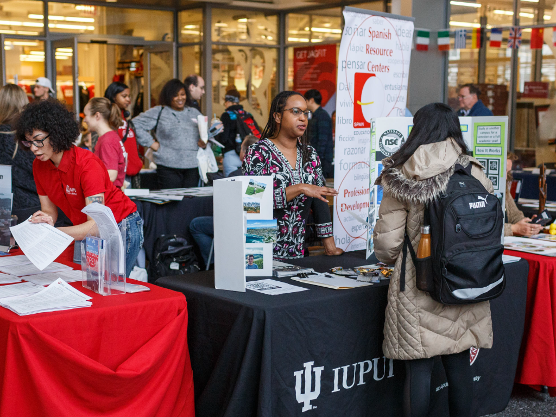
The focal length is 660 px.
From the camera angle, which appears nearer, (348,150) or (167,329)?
(167,329)

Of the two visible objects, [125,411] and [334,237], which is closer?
[125,411]

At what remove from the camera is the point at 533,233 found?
3974mm

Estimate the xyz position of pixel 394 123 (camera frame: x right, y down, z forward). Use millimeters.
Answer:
(596, -436, 3433)

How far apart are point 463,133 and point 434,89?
5646 millimetres

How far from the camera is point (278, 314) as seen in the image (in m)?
2.37

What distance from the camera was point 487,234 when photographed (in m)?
2.42

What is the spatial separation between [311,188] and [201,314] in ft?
2.62

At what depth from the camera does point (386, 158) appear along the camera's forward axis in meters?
2.53

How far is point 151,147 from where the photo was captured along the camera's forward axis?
5.87 m

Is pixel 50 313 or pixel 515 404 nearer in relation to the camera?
pixel 50 313

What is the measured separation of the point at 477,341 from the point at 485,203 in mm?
541

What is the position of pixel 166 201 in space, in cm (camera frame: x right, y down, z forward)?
(-83, -5, 489)

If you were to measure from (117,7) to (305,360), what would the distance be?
9.50 meters

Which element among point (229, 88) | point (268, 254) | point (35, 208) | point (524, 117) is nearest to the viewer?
point (268, 254)

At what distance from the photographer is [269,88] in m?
12.3

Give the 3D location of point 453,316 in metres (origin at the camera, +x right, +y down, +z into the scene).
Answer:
(0.64, 0.40, 2.47)

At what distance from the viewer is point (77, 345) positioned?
7.18ft

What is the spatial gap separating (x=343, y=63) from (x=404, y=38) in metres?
0.65

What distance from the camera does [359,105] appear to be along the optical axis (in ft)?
12.7

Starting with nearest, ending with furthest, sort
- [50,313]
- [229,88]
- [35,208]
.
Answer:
1. [50,313]
2. [35,208]
3. [229,88]

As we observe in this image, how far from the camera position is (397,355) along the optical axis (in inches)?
97.1

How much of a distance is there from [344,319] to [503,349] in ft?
3.46
